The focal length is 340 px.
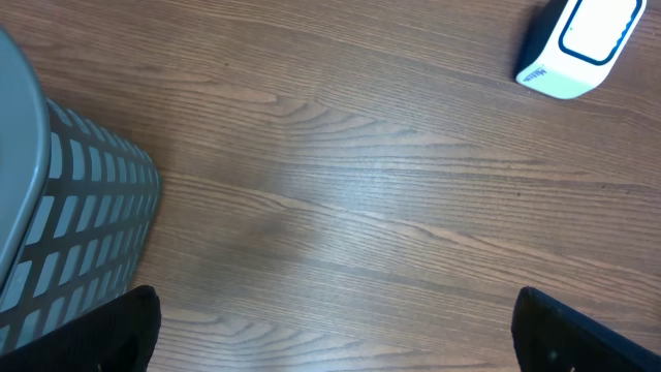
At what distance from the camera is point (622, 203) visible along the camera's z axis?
18.61 inches

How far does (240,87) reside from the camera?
1.380 ft

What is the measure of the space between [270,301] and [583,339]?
392mm

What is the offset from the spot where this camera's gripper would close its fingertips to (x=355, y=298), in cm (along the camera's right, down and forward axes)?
(3.1, 10.9, 33.6)

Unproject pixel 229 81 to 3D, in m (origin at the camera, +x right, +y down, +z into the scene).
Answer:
(-0.129, -0.133, 0.419)

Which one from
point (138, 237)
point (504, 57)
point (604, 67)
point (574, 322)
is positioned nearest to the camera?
point (574, 322)

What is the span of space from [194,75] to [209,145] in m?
0.088

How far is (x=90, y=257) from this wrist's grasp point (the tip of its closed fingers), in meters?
0.247

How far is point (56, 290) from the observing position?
22.2cm

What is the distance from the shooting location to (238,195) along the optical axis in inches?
16.46

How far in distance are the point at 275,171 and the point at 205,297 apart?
0.178 metres

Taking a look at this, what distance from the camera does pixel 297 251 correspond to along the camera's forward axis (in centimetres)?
42.5

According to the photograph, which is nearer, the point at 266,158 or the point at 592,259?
the point at 266,158

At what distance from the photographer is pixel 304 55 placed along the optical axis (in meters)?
0.430

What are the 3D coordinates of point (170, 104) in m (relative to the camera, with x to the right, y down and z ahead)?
(-0.199, -0.101, 0.411)

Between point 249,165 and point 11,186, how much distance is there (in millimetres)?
278

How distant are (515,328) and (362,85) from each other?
1.272 ft

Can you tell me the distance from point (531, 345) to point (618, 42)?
0.478 meters

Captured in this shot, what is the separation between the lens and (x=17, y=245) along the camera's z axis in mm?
151

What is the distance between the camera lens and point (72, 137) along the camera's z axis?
20.3cm

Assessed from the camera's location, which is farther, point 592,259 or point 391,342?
point 592,259

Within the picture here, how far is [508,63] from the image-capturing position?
0.459m

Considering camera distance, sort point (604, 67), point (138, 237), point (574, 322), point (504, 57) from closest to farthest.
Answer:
point (574, 322), point (138, 237), point (604, 67), point (504, 57)

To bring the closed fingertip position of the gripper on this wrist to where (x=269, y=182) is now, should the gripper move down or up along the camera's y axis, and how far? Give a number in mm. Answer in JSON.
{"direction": "up", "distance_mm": 40}

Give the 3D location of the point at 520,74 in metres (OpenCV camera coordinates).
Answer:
(0.250, -0.150, 0.443)

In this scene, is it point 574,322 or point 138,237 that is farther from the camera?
point 138,237

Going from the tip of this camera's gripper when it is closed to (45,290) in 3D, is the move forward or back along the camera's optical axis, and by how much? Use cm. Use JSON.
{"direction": "forward", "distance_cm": 11.4}
